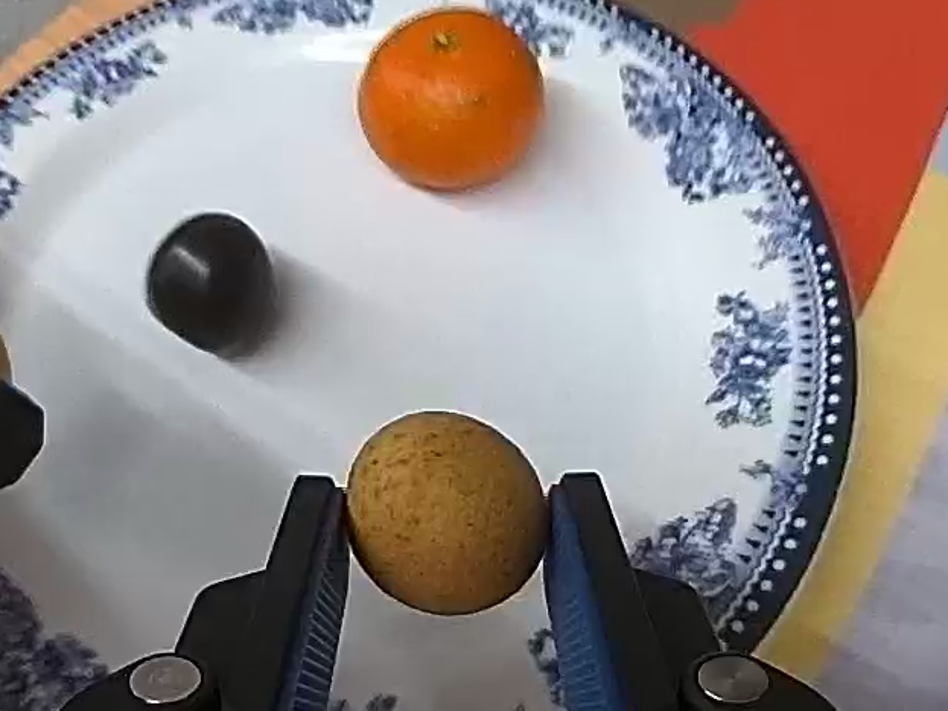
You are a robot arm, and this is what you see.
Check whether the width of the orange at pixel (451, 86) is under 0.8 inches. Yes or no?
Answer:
no
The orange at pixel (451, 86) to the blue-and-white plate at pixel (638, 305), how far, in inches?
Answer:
2.3
